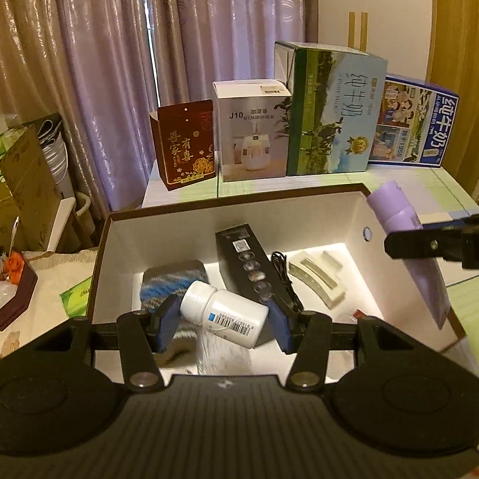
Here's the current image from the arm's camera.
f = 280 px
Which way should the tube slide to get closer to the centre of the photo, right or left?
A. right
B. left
B
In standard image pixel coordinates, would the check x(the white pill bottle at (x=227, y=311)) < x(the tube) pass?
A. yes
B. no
A
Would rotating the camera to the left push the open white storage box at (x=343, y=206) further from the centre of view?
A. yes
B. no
A
